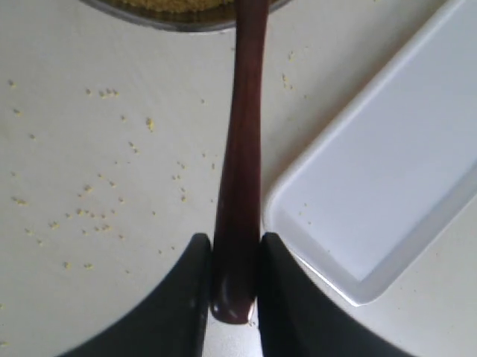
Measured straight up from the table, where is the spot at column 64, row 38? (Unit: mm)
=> Around 0 millimeters.
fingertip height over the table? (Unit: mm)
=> Around 102 millimeters.
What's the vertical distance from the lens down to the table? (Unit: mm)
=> Around 187 millimeters.
